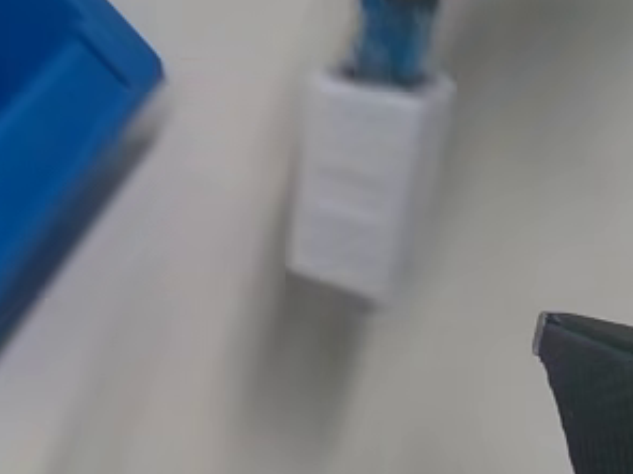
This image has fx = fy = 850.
- the white coupler located at (367, 179) camera distance (cm): 14.2
- the spot at (419, 54) camera range (cm): 13.8
- real distance the spot at (157, 365) to the white coupler located at (367, 179) (cm): 8.4
- true distance the spot at (86, 131) to the spot at (46, 436) (cm): 8.0
- camera range to the spot at (157, 365) (cm): 20.0
- depth excess of the spot at (39, 65) over the spot at (46, 436) (cm): 5.1
- distance the spot at (419, 54) to the spot at (39, 65) (cm): 13.9
- lens-to-spot at (86, 131) distance (cm): 21.8
